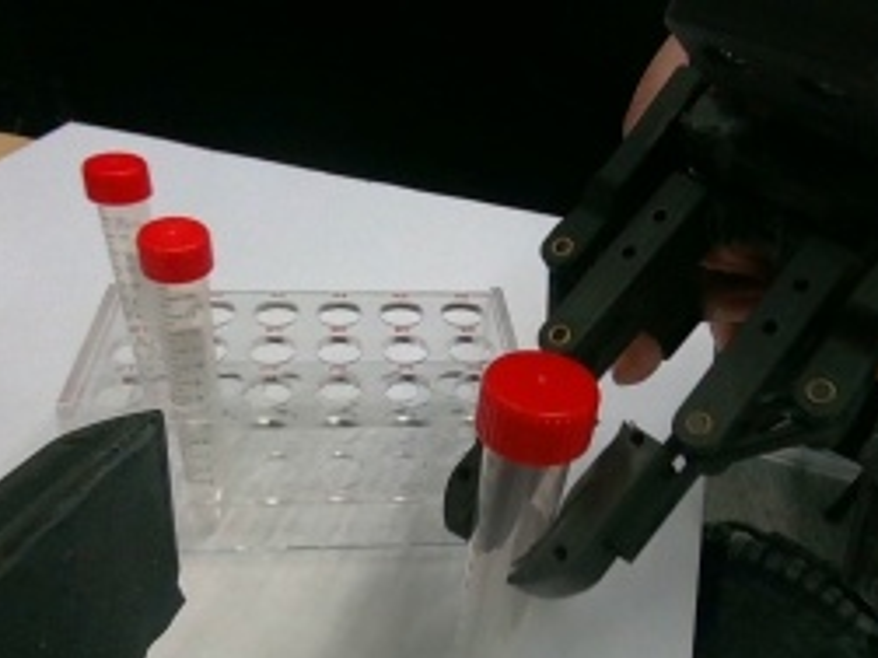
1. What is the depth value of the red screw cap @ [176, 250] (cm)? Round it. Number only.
21
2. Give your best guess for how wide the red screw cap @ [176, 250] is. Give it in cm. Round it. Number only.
2
